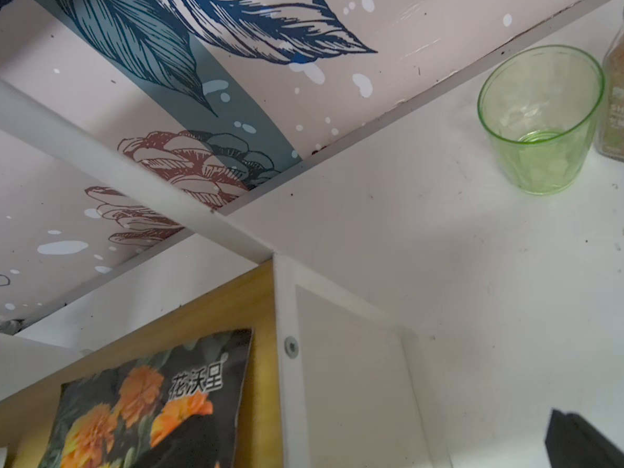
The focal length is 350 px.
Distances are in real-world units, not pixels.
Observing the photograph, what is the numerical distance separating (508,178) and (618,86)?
10.2 cm

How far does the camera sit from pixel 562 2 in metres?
0.33

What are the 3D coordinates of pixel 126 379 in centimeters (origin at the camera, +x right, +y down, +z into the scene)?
(-7.2, 5.5, 16.0)

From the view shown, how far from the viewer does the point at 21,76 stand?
404 mm

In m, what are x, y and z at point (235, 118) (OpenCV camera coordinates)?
(-0.083, -0.126, 0.435)

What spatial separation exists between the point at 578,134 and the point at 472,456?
0.654 feet

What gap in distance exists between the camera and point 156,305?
1.541 ft

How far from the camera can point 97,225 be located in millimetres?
562

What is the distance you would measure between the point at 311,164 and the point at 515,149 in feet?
0.89

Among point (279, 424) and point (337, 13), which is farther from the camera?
point (337, 13)

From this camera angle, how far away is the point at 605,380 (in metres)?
0.18

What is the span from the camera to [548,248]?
0.23 meters

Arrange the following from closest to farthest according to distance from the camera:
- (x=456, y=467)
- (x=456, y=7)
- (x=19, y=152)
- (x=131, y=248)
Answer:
(x=456, y=467) < (x=456, y=7) < (x=19, y=152) < (x=131, y=248)

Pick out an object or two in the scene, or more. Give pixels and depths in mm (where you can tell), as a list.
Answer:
- green cup [539, 121]
- marigold bag [137, 410]: 148 mm

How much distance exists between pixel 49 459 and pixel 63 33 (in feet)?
1.15

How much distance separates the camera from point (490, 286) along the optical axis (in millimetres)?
246

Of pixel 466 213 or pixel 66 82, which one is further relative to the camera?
pixel 66 82

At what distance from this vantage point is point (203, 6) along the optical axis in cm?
35.2
